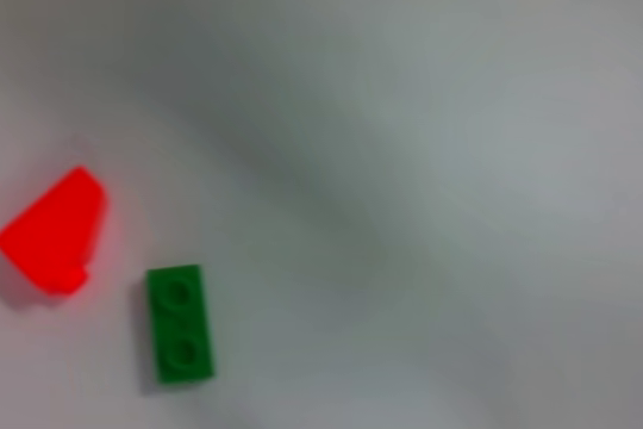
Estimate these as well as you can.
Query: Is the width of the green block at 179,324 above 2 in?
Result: No
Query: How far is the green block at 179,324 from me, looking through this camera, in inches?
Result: It's 8 in away.
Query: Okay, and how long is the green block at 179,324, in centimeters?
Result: 3 cm end to end.
